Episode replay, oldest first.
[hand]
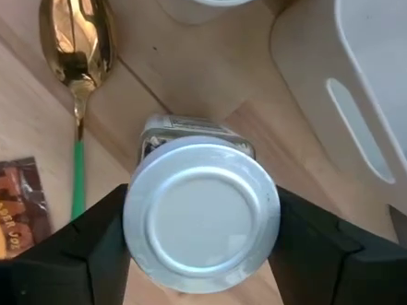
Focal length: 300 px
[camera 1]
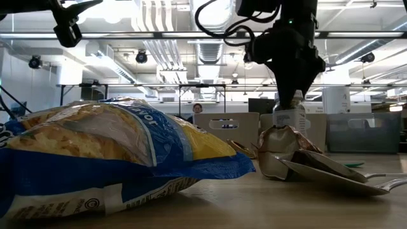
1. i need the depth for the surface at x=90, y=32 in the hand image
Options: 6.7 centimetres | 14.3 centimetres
14.3 centimetres
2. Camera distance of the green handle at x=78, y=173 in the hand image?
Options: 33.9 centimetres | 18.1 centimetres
18.1 centimetres
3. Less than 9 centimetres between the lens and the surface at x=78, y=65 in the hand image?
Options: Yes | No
No
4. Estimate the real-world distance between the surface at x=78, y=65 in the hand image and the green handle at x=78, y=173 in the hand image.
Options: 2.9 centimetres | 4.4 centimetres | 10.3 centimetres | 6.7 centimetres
6.7 centimetres
